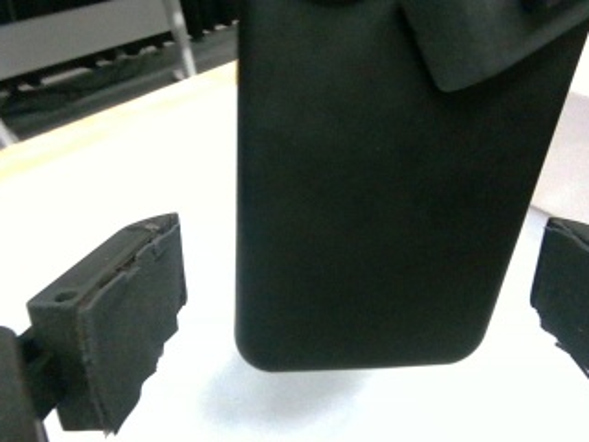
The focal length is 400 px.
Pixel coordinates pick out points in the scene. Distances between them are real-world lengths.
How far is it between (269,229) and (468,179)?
0.164 ft

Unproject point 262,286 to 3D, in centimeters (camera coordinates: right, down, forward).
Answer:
(-0.8, 1.7, 10.4)

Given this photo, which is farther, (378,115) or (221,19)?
(221,19)

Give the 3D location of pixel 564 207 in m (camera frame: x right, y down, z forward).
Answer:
(0.186, -0.010, 0.262)

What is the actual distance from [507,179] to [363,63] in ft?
0.155

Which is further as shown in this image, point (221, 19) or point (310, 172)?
point (221, 19)

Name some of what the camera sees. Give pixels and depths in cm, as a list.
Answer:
- case (374, 185): 9.4 cm

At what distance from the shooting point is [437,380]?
0.202 metres

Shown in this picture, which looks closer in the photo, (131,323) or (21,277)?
(131,323)

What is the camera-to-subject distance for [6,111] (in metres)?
1.756

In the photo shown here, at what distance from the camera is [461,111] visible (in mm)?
87

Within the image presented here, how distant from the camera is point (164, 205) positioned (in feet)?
1.026

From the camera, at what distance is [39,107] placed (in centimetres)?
177.5

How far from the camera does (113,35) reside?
5.145 feet

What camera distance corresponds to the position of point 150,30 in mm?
1649

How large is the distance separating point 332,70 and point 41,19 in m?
1.696

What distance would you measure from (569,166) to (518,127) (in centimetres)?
19.7

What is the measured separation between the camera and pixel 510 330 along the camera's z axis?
218 mm
